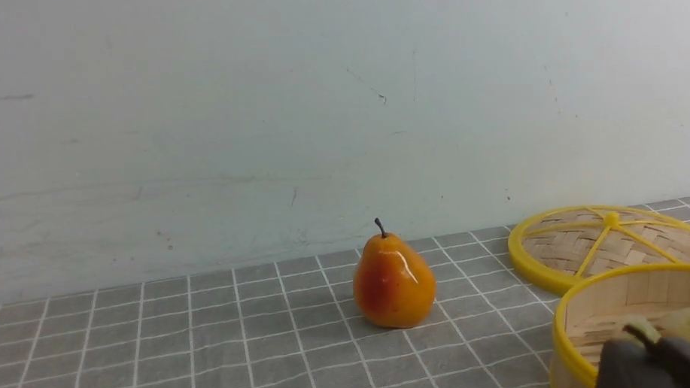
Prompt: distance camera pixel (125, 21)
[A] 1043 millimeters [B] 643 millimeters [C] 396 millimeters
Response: B

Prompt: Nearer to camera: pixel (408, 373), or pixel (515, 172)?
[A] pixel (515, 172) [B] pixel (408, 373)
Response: B

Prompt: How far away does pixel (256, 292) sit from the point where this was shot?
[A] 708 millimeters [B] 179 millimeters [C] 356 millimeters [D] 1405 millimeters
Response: A

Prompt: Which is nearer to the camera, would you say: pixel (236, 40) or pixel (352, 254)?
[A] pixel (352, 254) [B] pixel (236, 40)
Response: B

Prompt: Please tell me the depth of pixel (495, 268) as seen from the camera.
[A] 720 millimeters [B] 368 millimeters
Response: A

